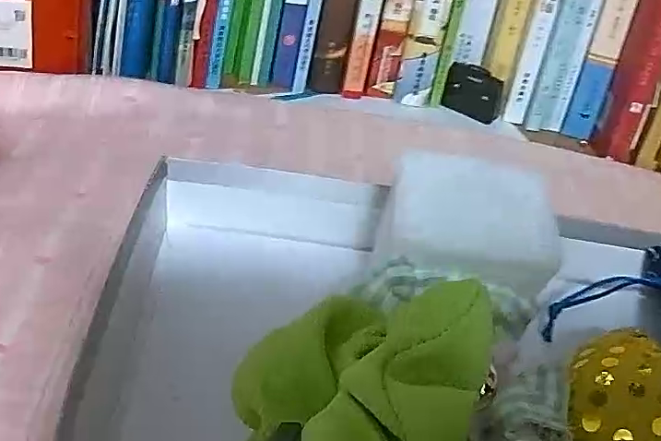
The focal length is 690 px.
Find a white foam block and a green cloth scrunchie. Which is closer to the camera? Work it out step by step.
White foam block: pixel (472, 228), depth ~ 23.1 cm
Green cloth scrunchie: pixel (380, 394), depth ~ 12.7 cm
Compare the depths: 12.7 < 23.1
Answer: green cloth scrunchie
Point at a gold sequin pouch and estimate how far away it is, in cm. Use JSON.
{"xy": [638, 412], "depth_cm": 20.7}
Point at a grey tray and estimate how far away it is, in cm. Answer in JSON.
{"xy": [122, 329], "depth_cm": 21.3}
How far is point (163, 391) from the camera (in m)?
0.214
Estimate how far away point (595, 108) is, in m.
0.469
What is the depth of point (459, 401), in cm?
12.7
